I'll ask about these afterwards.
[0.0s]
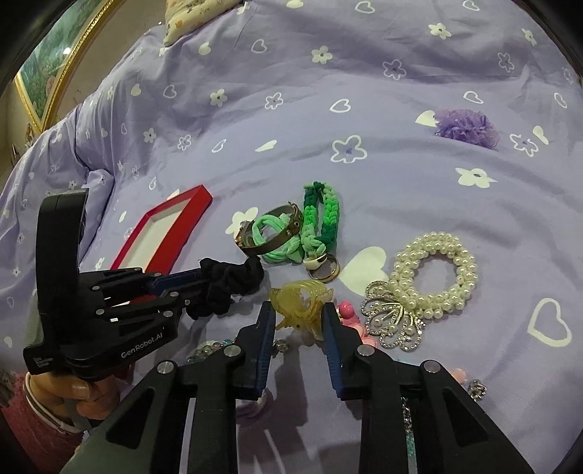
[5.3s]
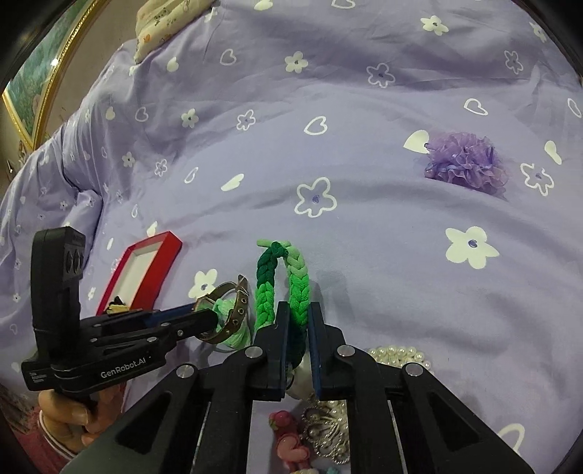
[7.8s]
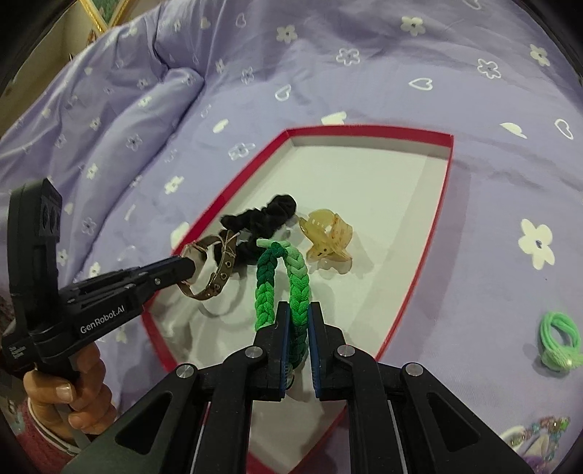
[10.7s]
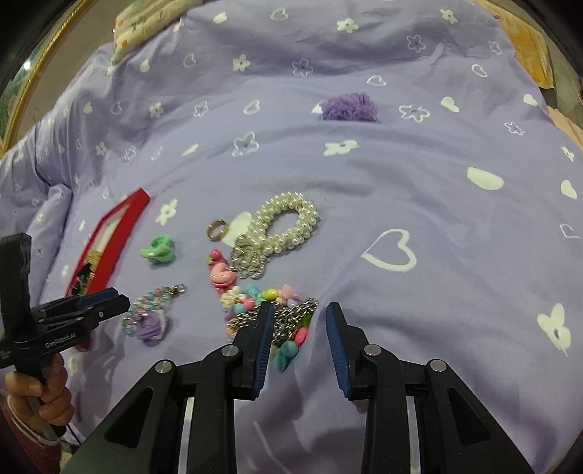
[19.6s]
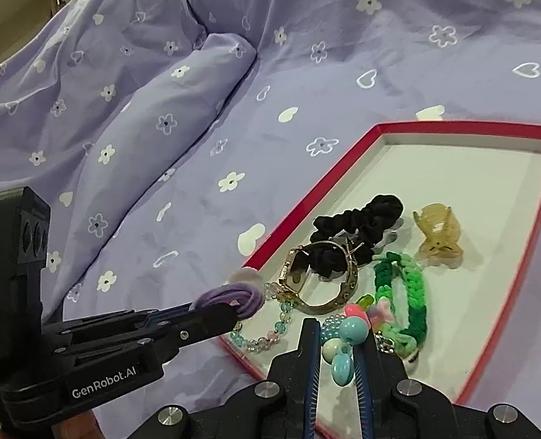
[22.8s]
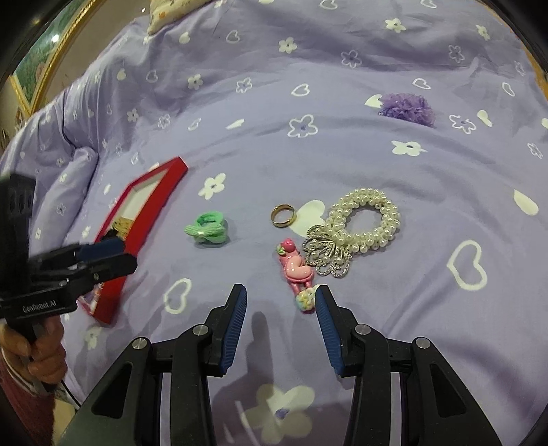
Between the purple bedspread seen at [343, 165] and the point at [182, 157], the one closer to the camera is the purple bedspread seen at [343, 165].
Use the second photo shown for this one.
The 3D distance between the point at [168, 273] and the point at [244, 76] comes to 0.368 m.
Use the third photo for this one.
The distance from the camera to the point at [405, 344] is 0.111 m.
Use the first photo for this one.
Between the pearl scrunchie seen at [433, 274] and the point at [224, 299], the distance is 0.152 m.
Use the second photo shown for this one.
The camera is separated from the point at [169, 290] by 0.248 m.
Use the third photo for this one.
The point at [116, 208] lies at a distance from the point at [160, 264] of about 0.462 m.
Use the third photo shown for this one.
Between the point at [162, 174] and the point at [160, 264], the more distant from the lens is the point at [162, 174].
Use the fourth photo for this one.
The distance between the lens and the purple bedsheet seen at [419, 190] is 0.159 m.
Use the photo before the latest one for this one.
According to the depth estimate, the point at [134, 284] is 0.407 m from the camera.
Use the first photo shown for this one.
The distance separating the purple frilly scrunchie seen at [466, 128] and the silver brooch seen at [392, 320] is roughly 0.216 m.
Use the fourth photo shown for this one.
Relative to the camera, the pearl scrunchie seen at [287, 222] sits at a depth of 0.188 m.
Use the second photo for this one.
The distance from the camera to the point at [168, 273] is 0.270 m.
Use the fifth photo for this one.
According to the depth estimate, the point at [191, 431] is 0.064 m from the camera.
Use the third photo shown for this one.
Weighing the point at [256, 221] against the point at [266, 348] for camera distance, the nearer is the point at [266, 348].
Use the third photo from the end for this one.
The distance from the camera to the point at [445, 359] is 0.088 m.
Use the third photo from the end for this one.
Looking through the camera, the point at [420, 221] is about 0.144 m away.
